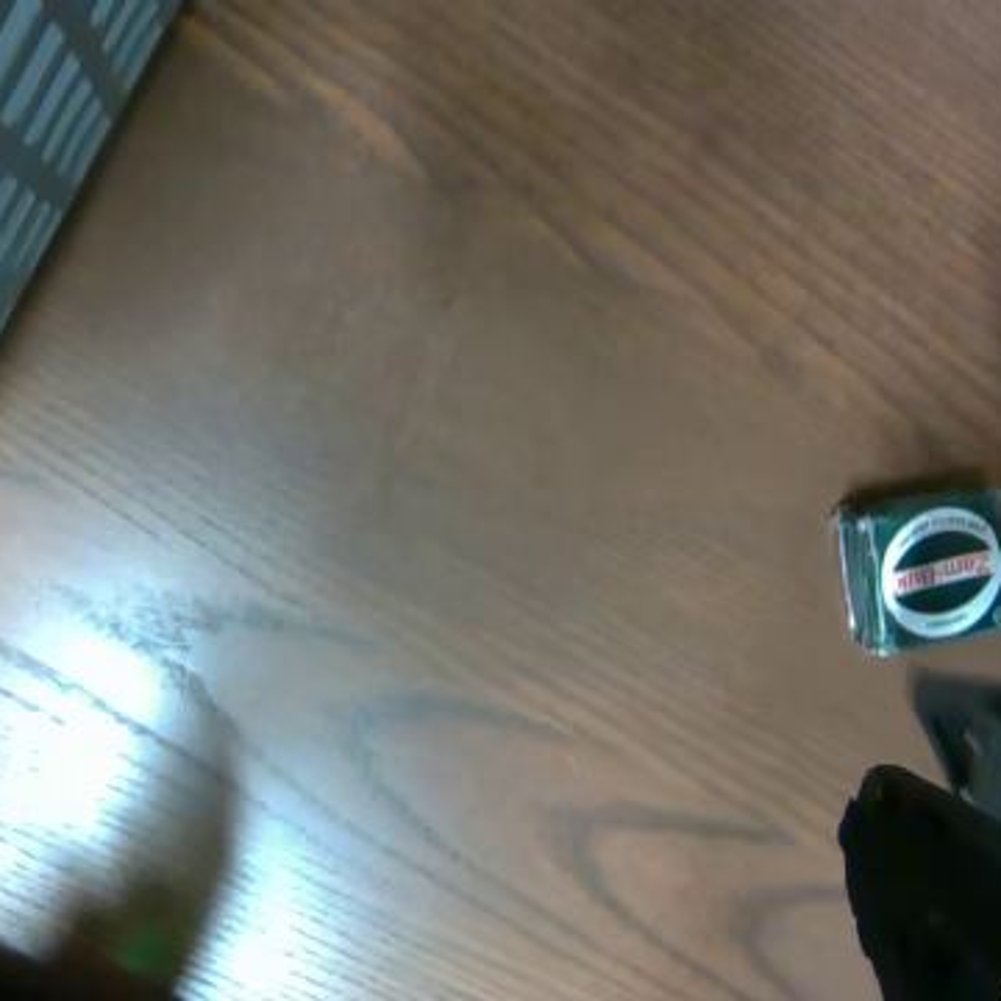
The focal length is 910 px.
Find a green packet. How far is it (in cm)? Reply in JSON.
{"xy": [924, 543], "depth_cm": 37.9}
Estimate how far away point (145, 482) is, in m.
0.370
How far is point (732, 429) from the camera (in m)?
0.390
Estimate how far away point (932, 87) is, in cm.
38.0
